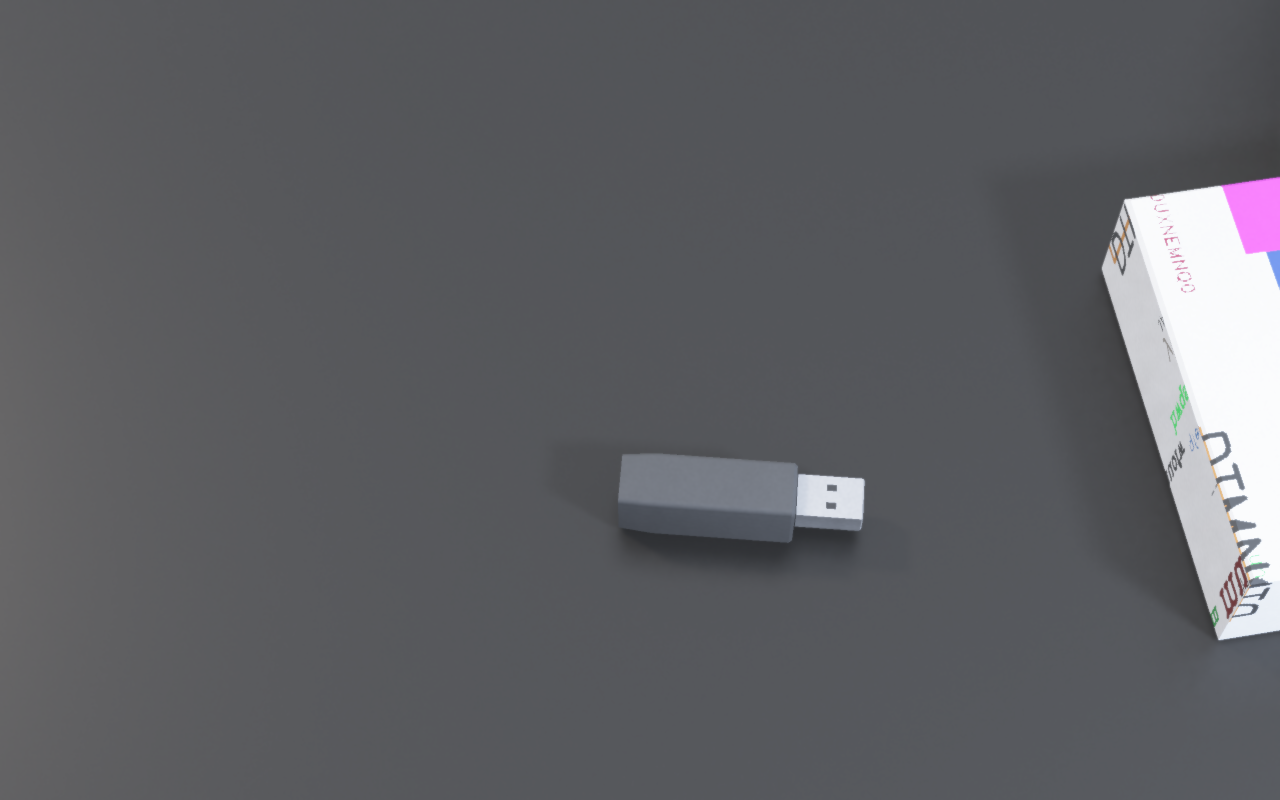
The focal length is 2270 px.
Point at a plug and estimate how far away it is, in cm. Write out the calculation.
Location: (732, 498)
Edges: (619, 490), (862, 507)
Span in pixels = sqrt((862 - 619)^2 + (507 - 490)^2) = 244 px
True span ≈ 4.3 cm
Distance from the camera = focal length * true span / span in pixels = 2270 * 4.3 / 244 = 40.0 cm
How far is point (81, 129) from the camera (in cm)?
45.2
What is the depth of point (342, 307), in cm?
43.2
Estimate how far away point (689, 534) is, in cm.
40.7
